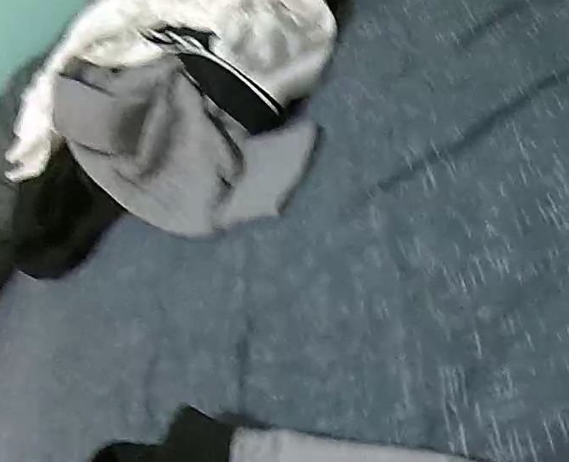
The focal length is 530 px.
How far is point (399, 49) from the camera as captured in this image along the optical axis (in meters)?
0.35

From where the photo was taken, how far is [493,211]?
0.23 meters

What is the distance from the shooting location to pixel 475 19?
313mm

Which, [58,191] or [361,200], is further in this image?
[58,191]

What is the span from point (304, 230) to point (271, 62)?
0.16m

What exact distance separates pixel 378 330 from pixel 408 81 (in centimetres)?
17.1

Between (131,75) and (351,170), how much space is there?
273 millimetres

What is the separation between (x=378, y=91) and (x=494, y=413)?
0.763ft

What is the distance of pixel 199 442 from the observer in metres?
0.24

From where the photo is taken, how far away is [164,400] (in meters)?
0.34

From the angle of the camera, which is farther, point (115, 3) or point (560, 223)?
point (115, 3)

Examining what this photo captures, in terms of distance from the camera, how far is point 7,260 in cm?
81.5

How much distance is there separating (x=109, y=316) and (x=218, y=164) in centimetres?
17.6

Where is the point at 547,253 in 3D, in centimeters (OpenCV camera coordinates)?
(10.5, 0.5, 19.7)

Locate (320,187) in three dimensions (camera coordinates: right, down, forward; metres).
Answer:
(0.022, -0.027, 0.334)

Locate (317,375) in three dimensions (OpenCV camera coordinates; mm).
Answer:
(16, 71, 256)

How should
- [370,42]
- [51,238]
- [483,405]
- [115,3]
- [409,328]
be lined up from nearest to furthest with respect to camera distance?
[483,405] < [409,328] < [370,42] < [115,3] < [51,238]

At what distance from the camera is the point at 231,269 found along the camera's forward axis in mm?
361

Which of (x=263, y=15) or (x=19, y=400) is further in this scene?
(x=19, y=400)

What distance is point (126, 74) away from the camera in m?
0.49

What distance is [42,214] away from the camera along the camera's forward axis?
608mm

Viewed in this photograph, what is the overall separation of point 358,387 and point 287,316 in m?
0.07

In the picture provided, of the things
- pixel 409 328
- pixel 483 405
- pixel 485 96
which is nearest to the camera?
pixel 483 405
